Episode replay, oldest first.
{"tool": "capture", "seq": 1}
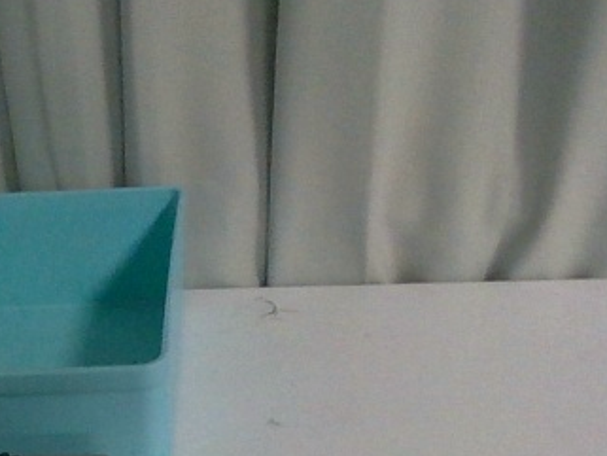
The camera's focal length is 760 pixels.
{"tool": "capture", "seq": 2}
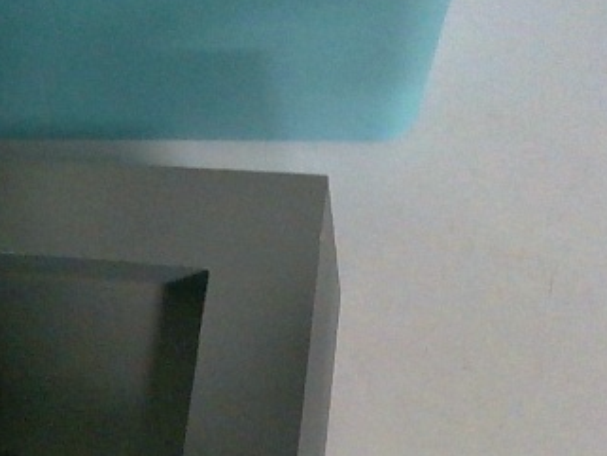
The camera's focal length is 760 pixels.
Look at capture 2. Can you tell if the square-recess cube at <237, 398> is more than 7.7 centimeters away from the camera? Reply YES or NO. YES
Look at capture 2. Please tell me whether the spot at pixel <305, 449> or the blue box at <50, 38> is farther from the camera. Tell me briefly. the blue box at <50, 38>
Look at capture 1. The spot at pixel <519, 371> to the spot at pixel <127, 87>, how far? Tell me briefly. About 35 centimeters apart.
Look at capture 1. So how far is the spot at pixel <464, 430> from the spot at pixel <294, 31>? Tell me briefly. Around 29 centimeters.
